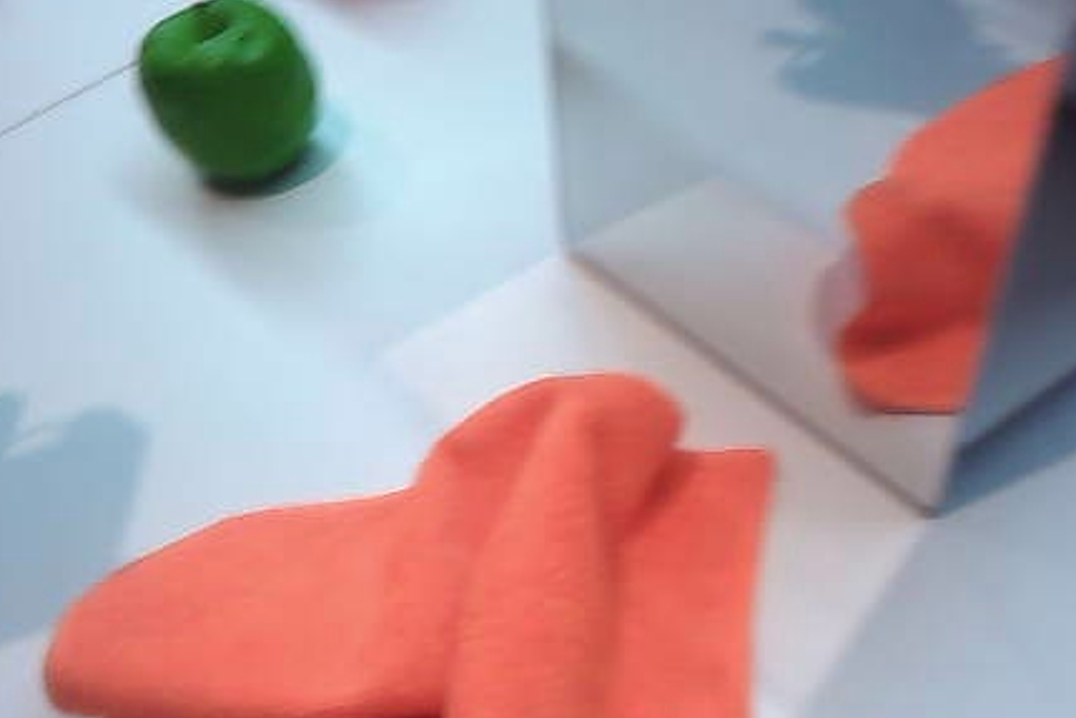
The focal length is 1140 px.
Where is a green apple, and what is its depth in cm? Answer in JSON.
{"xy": [226, 74], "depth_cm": 49.3}
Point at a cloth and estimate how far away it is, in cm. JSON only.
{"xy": [487, 656], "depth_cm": 31.6}
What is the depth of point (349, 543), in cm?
39.0
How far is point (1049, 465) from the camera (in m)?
0.389
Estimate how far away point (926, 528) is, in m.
0.379
